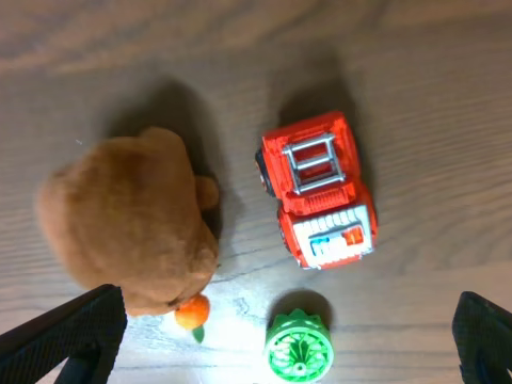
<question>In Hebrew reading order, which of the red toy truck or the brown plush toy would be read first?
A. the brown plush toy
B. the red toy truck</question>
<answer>B</answer>
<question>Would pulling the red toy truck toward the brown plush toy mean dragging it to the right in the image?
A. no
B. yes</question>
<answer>A</answer>
